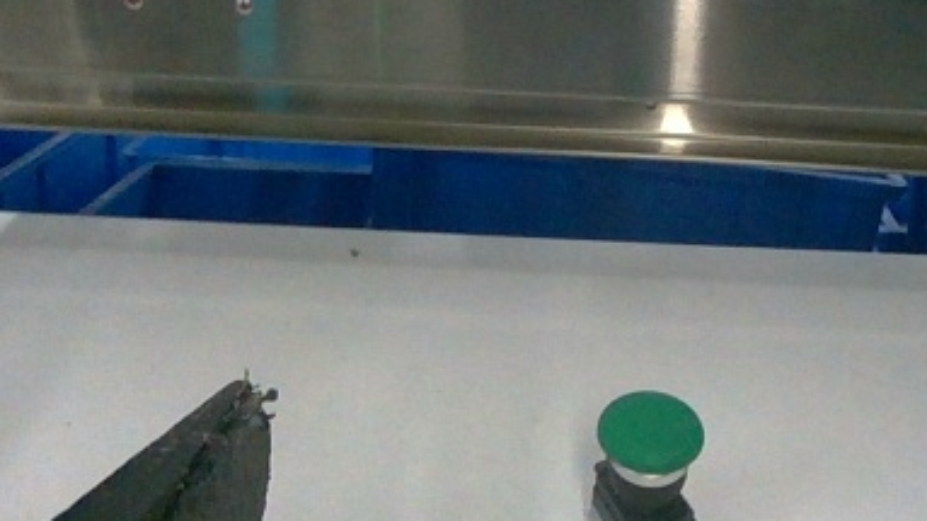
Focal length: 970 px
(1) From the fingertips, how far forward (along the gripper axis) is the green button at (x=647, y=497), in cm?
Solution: 17.1 centimetres
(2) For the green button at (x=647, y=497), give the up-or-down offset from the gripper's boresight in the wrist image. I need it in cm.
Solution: down by 19.6 centimetres
